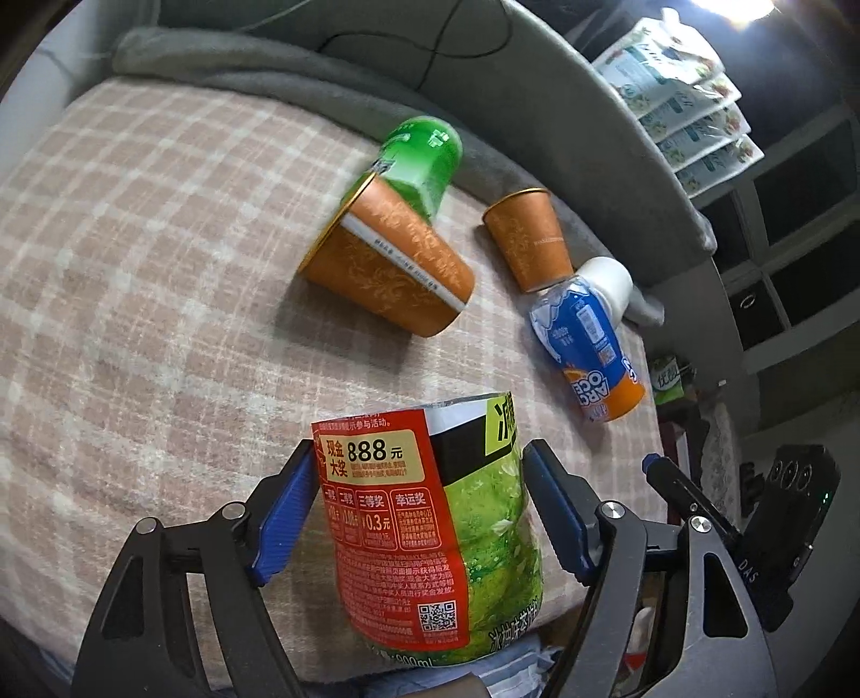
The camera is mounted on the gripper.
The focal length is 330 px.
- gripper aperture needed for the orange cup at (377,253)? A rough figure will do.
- Maybe 5 centimeters.
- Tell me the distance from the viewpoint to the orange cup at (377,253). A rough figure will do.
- Roughly 15 centimeters from the viewpoint.
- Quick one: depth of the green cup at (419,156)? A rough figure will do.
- Close to 19 centimeters.
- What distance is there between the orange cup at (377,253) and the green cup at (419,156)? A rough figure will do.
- I get 10 centimeters.
